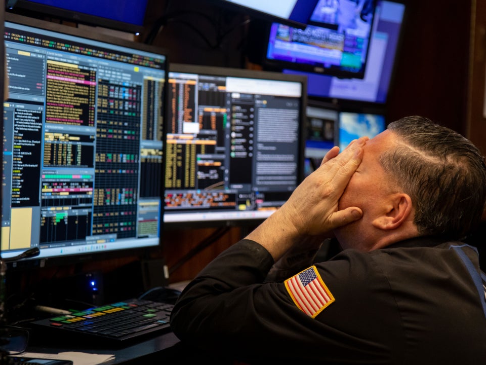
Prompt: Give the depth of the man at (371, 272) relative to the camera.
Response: 1.43 metres

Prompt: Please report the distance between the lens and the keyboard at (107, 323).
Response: 1.59 metres

